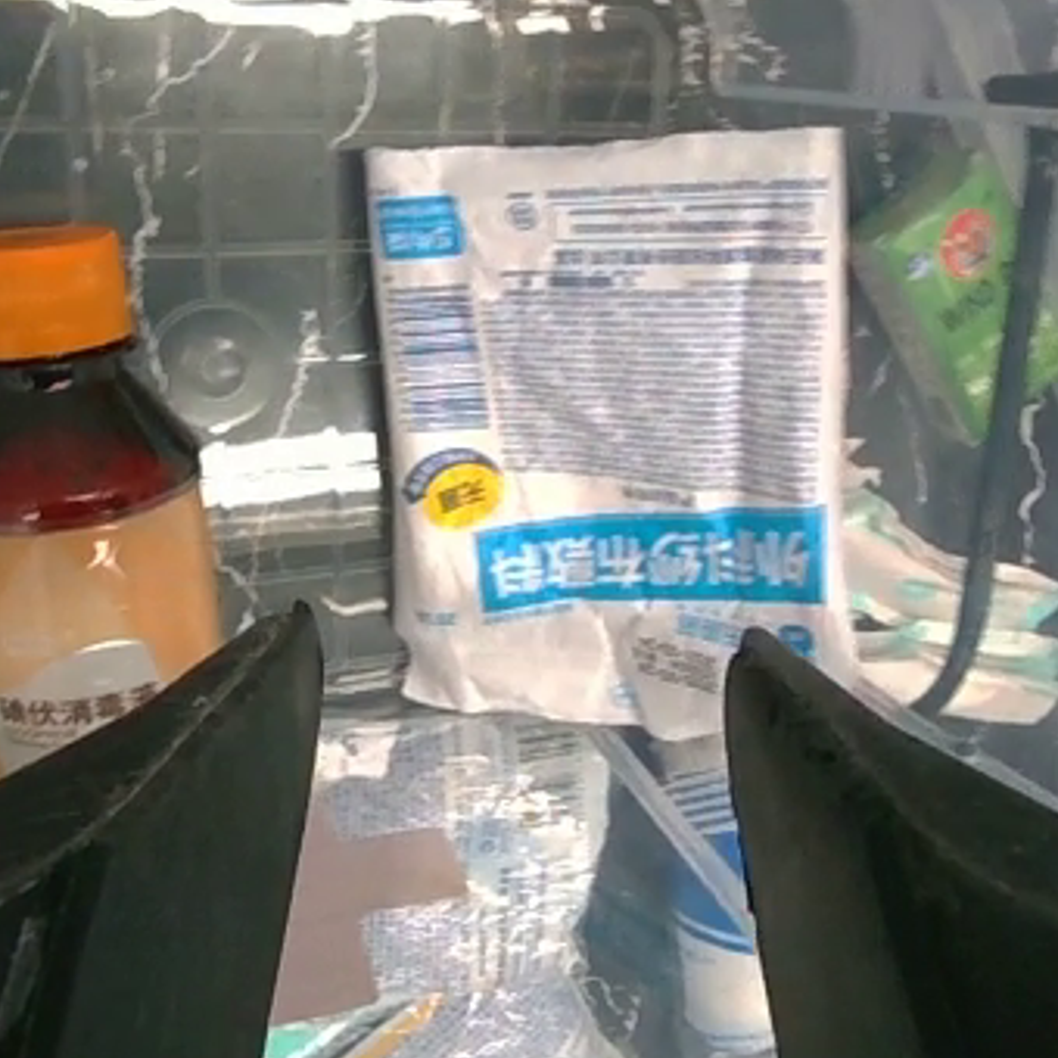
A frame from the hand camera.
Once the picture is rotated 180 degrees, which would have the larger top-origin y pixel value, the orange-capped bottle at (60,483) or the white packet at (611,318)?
the white packet
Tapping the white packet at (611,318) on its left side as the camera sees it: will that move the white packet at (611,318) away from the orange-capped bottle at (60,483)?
yes
